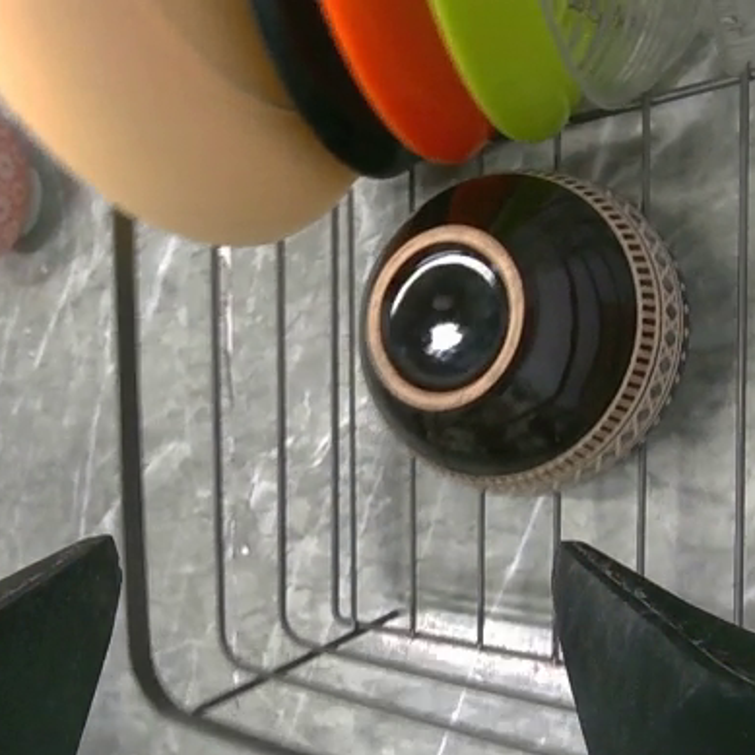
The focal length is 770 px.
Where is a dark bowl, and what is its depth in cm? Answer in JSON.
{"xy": [526, 311], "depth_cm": 21.1}
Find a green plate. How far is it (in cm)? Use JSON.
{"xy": [501, 43], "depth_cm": 19.3}
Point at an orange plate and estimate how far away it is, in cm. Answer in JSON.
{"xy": [389, 39], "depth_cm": 19.9}
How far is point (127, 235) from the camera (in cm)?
45.4
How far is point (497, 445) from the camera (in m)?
0.23
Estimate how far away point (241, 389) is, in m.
0.40
